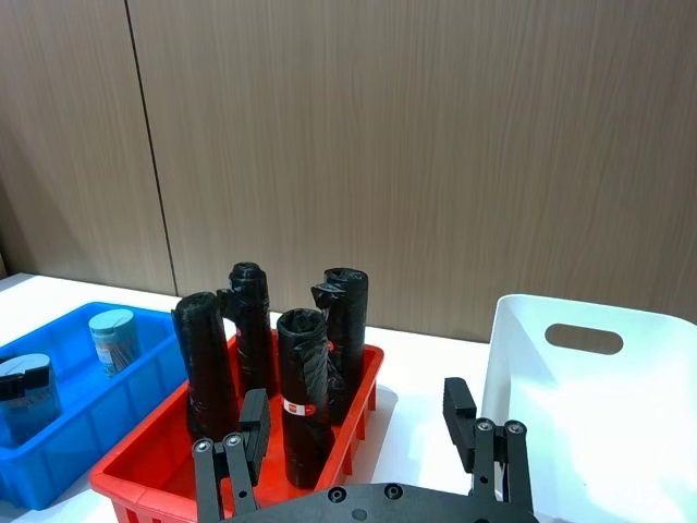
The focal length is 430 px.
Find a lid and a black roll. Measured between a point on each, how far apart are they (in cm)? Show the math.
Lid: at (107, 321), depth ≈ 50.8 cm
Black roll: at (308, 436), depth ≈ 36.0 cm
Gap across the image ≈ 26.4 cm
Depth gap = 50.8 - 36.0 = 14.8 cm
Straight-line distance = √(gap across the image² + depth gap²) = √(26.4² + 14.8²) = 30.3 cm
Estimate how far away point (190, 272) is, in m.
0.742
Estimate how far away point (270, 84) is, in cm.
58.3
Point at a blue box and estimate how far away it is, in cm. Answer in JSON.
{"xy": [102, 405], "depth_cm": 41.2}
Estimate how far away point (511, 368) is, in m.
0.524
